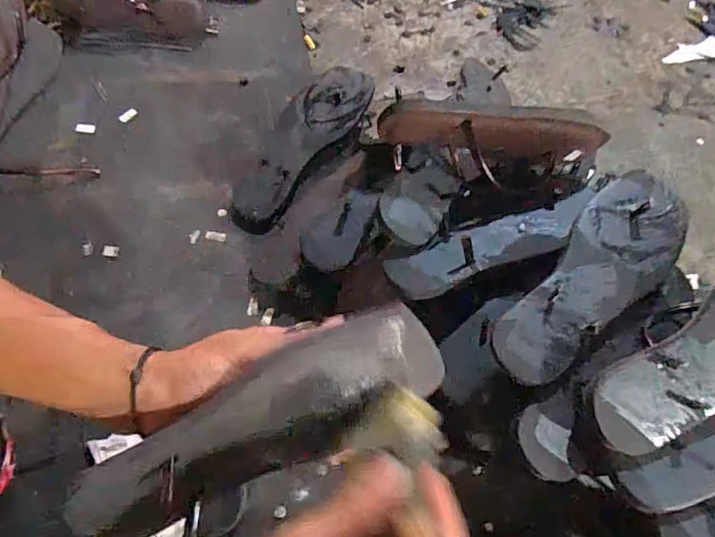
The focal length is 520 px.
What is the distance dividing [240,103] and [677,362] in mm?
600

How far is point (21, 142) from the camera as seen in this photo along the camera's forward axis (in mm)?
649

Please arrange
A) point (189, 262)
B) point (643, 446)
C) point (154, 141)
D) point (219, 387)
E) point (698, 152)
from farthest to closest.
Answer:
point (698, 152)
point (154, 141)
point (189, 262)
point (643, 446)
point (219, 387)

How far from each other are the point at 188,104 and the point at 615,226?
1.826 feet

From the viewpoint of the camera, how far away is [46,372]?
0.992 feet

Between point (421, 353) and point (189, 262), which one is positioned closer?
point (421, 353)

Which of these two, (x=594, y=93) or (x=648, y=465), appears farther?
(x=594, y=93)

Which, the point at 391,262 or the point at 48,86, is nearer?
the point at 391,262

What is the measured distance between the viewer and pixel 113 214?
0.636 meters

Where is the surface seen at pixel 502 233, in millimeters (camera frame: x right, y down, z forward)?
(139, -33, 498)

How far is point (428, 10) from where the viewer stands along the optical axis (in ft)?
2.913

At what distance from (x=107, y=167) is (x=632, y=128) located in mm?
737

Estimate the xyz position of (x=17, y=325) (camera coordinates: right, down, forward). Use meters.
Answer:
(-0.205, 0.034, 0.306)

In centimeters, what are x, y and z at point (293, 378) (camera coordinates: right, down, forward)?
(-3.7, 6.4, 29.9)

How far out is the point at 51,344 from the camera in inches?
12.01

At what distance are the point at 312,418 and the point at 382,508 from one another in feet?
0.228

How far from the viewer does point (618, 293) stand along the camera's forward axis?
43.2cm

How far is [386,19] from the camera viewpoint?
33.69 inches

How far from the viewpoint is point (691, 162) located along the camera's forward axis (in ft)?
2.438

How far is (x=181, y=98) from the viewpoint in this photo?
0.709 m

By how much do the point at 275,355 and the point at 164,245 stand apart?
39.3 centimetres

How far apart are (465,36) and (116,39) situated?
1.761ft

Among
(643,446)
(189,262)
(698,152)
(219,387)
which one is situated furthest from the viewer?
(698,152)
